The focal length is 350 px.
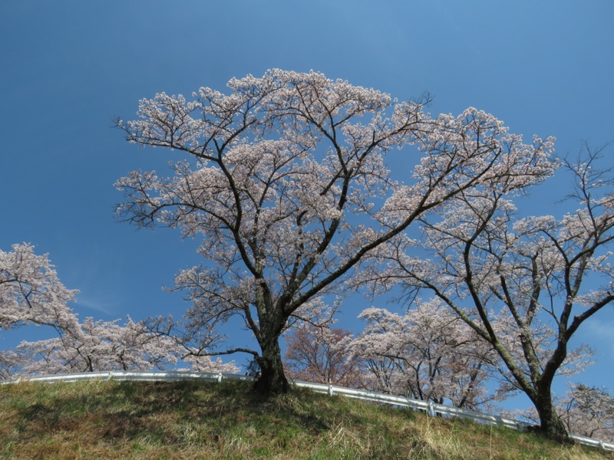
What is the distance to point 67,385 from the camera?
1050cm

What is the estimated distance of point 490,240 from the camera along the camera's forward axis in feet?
51.0

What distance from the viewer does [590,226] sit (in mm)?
14461

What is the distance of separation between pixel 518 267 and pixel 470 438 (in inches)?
348

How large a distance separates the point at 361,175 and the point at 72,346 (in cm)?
1832

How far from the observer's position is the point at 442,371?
1975 cm

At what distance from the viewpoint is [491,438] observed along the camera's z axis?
32.3 feet

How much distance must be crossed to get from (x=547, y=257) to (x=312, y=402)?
12506 millimetres

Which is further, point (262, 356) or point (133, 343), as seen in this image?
point (133, 343)

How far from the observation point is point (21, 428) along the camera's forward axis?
6.98 m

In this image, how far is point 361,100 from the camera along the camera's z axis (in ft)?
36.8

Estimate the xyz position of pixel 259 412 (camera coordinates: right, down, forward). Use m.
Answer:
(-1.28, 4.93, 9.48)

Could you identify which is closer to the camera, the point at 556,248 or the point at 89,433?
the point at 89,433

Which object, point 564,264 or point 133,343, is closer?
point 564,264

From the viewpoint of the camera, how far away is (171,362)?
20750 millimetres

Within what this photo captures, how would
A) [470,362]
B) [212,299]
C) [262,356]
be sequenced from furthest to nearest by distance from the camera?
[470,362] > [212,299] > [262,356]

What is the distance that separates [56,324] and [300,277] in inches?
569

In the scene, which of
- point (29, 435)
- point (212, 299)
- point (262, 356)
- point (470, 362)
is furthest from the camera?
point (470, 362)

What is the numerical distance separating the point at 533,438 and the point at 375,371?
1236 centimetres

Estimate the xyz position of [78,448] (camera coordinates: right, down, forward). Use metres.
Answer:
(-4.06, 3.88, 6.23)

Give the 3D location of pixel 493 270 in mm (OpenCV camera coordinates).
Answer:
(7779, 1684, 14656)

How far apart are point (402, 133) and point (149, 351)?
1890cm

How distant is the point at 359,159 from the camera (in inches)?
465
